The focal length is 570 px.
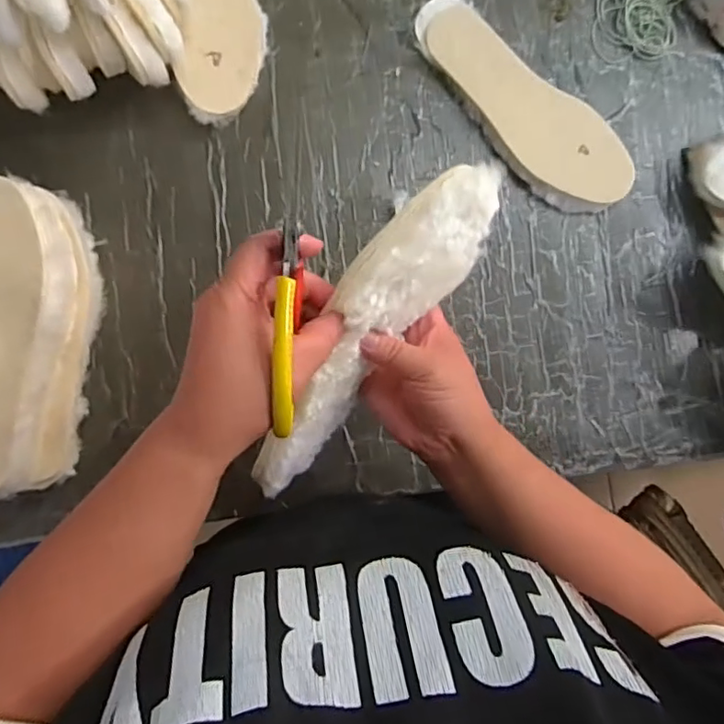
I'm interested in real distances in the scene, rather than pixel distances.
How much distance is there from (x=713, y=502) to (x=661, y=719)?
1.296 m

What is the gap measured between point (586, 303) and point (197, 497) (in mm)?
426

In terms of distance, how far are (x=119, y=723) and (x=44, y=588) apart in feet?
0.329

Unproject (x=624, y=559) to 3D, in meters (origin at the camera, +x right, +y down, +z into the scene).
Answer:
(0.159, 0.119, 0.350)

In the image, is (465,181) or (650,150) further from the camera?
(650,150)

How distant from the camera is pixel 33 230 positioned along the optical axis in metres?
0.456

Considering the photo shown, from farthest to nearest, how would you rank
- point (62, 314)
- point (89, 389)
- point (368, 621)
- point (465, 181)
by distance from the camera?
point (89, 389)
point (62, 314)
point (465, 181)
point (368, 621)

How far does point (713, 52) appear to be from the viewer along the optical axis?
57.7 cm

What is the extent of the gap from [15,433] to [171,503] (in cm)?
22.7

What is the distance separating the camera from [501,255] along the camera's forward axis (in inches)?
22.32

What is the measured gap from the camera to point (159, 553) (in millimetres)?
314

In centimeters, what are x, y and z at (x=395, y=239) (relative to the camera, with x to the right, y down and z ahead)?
(1.9, -7.1, 32.4)

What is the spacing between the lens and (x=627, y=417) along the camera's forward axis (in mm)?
564

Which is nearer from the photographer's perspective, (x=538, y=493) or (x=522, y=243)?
(x=538, y=493)

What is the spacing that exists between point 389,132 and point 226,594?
1.497 ft

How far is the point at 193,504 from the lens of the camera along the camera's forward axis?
0.317m

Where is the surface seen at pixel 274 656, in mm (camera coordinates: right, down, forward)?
(-38, 126, 253)

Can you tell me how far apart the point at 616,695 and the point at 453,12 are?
1.870 ft

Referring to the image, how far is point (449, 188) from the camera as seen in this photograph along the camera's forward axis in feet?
1.062

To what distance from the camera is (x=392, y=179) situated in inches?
22.23

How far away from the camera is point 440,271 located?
0.357 metres

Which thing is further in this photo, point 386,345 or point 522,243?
point 522,243

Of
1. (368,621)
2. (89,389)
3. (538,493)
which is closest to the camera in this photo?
(368,621)
